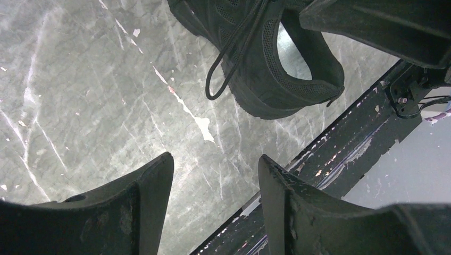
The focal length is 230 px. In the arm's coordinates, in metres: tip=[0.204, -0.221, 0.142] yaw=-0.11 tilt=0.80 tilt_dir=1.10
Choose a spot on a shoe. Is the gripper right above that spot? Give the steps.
Shoe: pixel (237, 23)
Where the gripper would land: (181, 127)
Offset right in the picture ≈ 0.038 m
Offset up in the picture ≈ 0.102 m
Picture right, in the arm's axes = (cos(yaw), sin(yaw)) = (cos(-0.11), sin(-0.11)) = (0.994, -0.110)
Picture up, in the arm's axes = (-sin(yaw), cos(yaw)) = (0.110, 0.994)
Move = offset right * picture right + offset up * picture up = 0.038 * (0.994, -0.110) + 0.102 * (0.110, 0.994) = (0.049, 0.097) m
Target = tip + move = (0.204, -0.221) + (0.049, 0.097) = (0.253, -0.124) m
Distance to move = sqrt(0.049^2 + 0.097^2) = 0.109 m
Lined up (within 0.02 m)? 0.109 >= 0.02, so no
